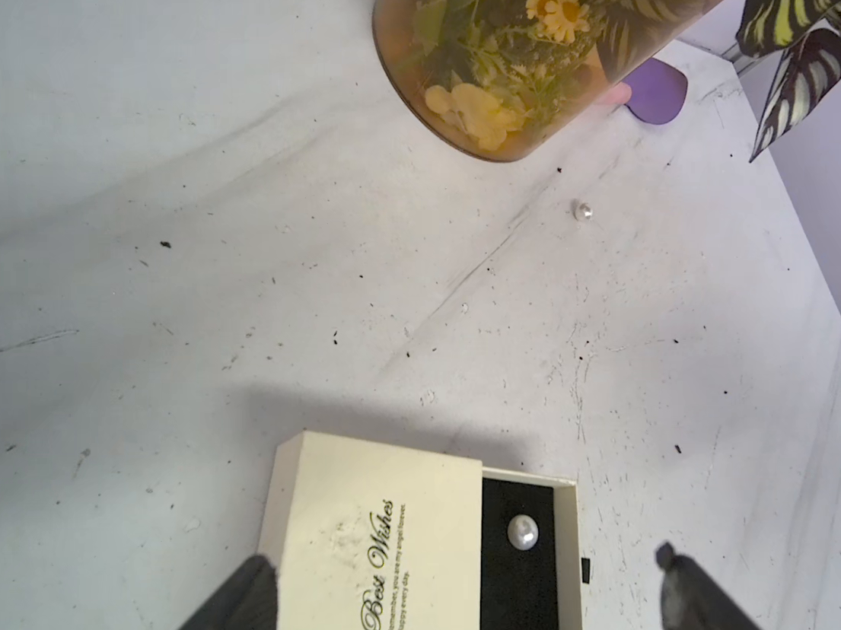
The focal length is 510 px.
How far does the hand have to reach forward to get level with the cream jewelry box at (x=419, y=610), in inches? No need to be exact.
2 inches
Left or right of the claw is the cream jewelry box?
left
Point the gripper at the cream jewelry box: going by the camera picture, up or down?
down
